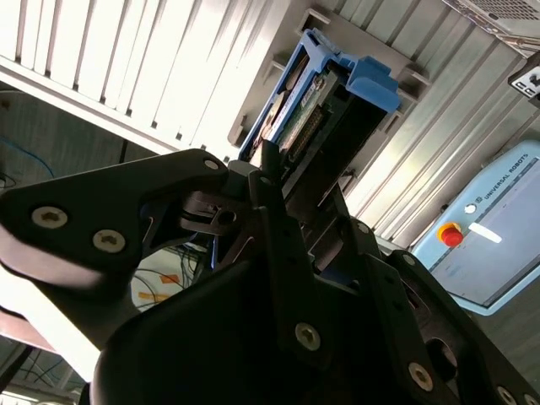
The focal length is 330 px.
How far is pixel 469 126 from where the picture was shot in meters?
0.48

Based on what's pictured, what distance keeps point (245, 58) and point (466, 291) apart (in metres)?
0.54

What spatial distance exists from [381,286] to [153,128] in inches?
18.83

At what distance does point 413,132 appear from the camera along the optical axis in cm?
48.5

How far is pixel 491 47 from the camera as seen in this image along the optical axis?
42.2 cm

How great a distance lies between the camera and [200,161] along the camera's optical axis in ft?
0.35

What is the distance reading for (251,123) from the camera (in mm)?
486

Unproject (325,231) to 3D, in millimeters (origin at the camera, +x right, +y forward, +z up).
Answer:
(23, 135, -12)

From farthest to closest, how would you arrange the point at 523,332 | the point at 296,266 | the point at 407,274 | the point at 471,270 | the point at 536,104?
the point at 523,332, the point at 471,270, the point at 536,104, the point at 407,274, the point at 296,266

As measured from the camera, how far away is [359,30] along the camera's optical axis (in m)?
0.41

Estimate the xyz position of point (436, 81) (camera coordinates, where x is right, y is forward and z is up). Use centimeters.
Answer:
(22.6, 44.7, 16.1)

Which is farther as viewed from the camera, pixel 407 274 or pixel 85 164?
pixel 85 164

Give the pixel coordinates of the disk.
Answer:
(337, 84)

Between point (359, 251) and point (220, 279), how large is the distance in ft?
0.17

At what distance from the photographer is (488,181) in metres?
0.48

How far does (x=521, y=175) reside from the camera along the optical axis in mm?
477

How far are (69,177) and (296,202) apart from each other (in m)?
0.09

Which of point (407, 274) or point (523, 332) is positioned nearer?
point (407, 274)
